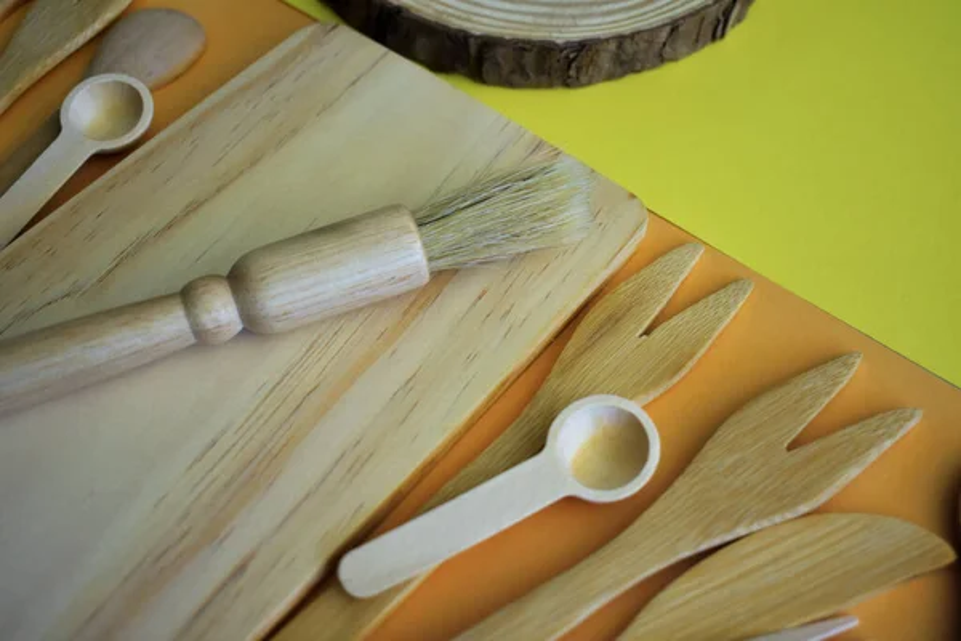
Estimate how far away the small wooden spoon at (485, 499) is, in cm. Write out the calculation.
Edge pixels: (337, 566), (659, 440)
Actual size across the view ≈ 8.0 cm
Size in the image = sqrt((659 - 337)^2 + (566 - 440)^2) = 346 px
Focal length ≈ 1760 px
Distance from the camera = focal length * actual size / size in the image = 1760 * 8.0 / 346 = 40.7 cm
